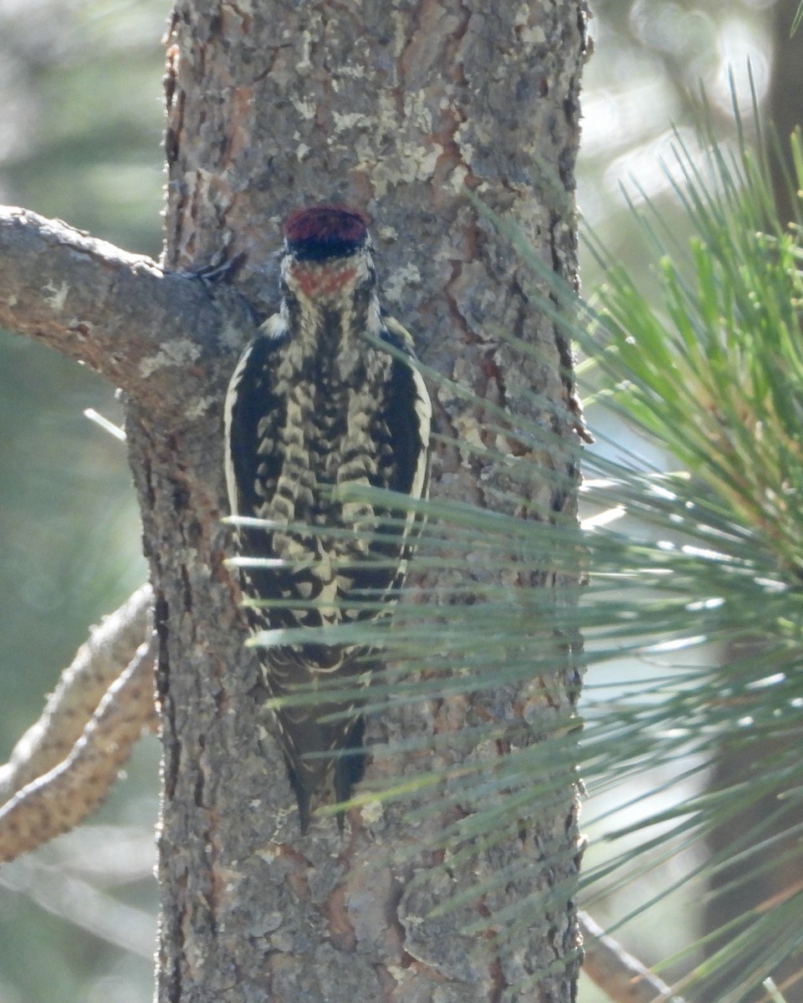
At full length, the woodpecker seen at (300, 466) measures close to 19.5 centimetres.
The woodpecker seen at (300, 466) measures 6.1 centimetres across.
The scene depth at the woodpecker seen at (300, 466) is 64.6 centimetres.
